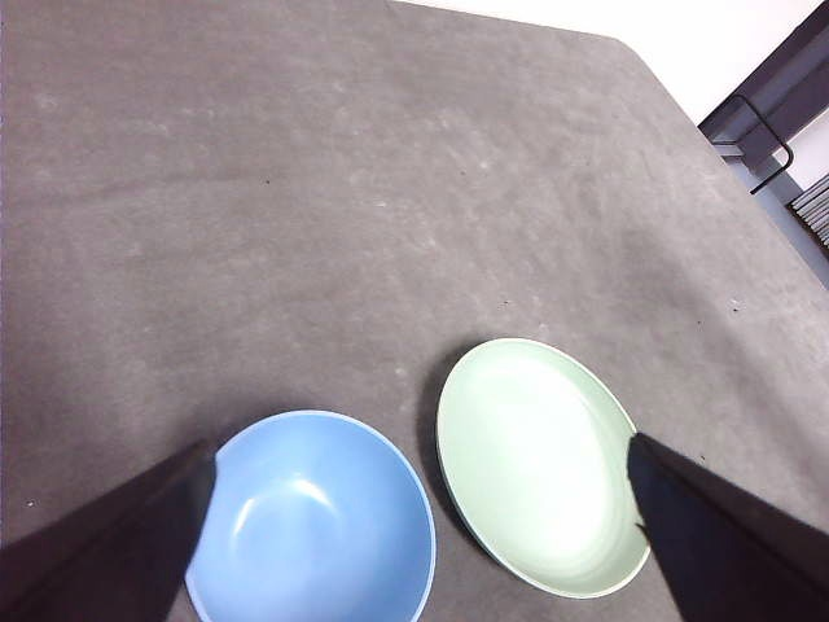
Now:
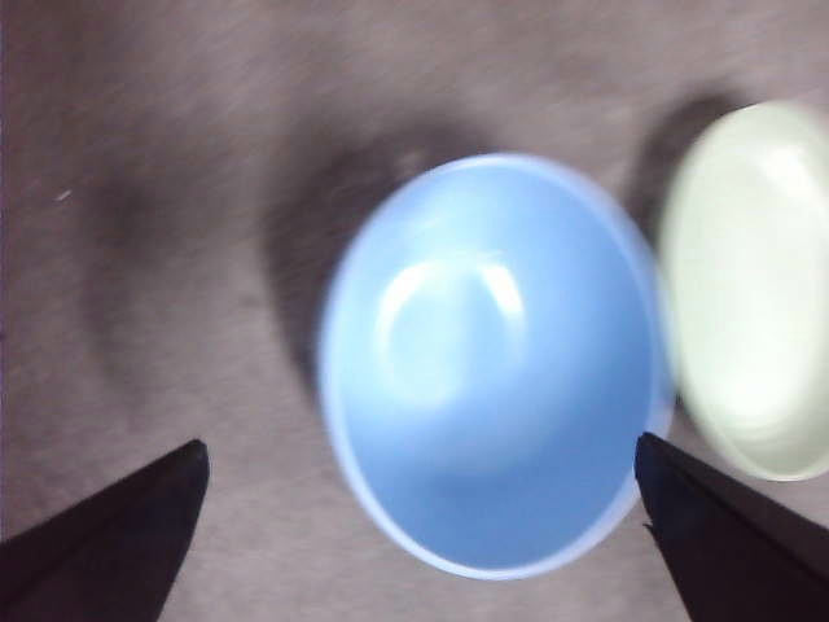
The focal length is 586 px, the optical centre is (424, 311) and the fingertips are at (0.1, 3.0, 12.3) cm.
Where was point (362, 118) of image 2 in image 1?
[219, 415]
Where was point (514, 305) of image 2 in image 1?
[331, 510]
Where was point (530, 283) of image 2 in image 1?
[339, 494]
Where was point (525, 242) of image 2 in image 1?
[330, 464]
